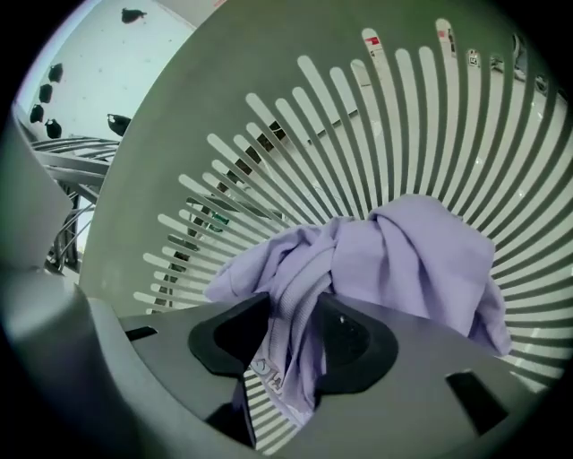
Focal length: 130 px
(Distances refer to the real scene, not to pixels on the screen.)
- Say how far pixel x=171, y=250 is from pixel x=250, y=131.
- Roughly 77.8 centimetres.
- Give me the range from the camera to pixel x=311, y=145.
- Roughly 45.1 centimetres.
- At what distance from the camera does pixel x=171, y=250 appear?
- Roughly 62.1 centimetres.
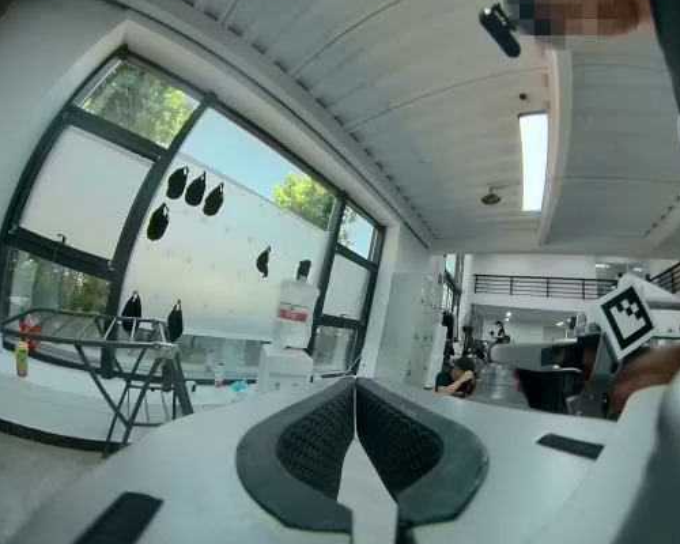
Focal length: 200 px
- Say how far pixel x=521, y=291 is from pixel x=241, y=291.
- Roughly 802.8 centimetres.
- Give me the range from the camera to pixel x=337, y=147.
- Roughly 186.8 centimetres.
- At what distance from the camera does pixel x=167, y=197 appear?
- Roughly 118.4 centimetres.
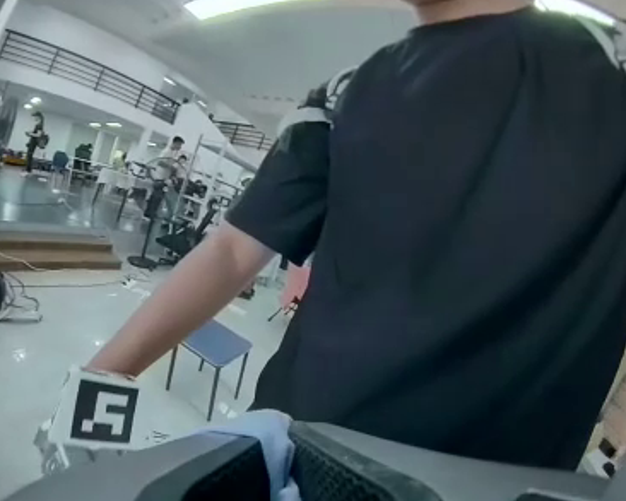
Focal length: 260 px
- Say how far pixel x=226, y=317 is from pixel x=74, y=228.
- Roughly 233.5 centimetres.
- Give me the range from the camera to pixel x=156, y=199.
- Roughly 329.9 centimetres.
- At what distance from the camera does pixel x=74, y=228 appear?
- Roughly 249.4 centimetres.
